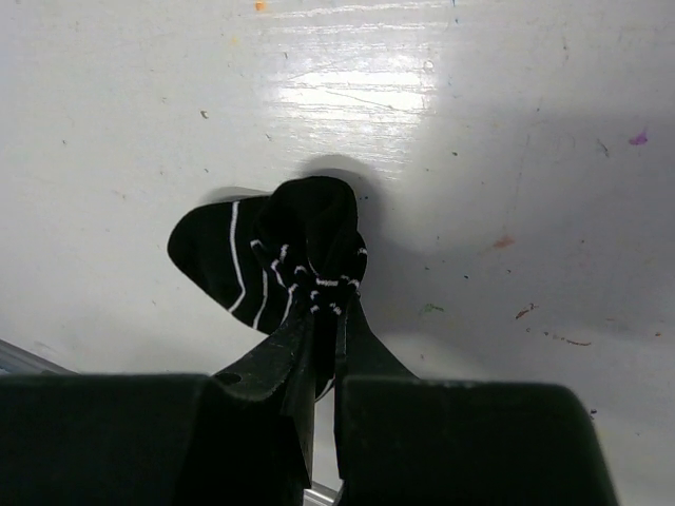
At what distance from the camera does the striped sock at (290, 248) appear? Roughly 13.6 cm from the viewpoint.
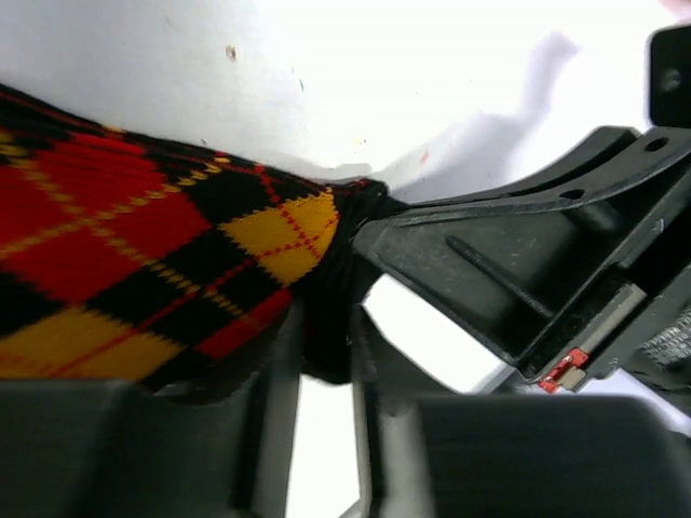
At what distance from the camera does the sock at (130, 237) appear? Roughly 9.3 cm from the viewpoint.
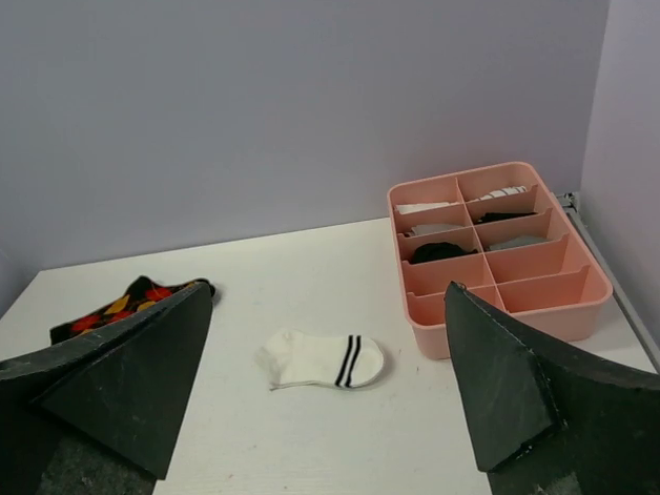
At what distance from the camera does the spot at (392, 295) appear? Roughly 63.6 cm from the viewpoint.
